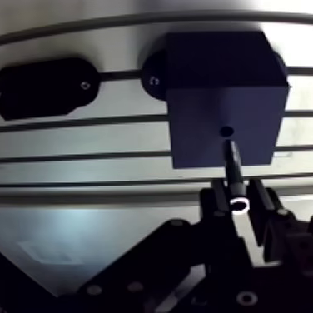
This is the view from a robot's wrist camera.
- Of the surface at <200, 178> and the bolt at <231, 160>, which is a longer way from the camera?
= surface at <200, 178>
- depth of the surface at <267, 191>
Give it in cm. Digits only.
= 15.8
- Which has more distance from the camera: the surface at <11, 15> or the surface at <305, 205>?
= surface at <305, 205>
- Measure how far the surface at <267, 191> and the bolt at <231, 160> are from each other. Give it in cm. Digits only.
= 3.3
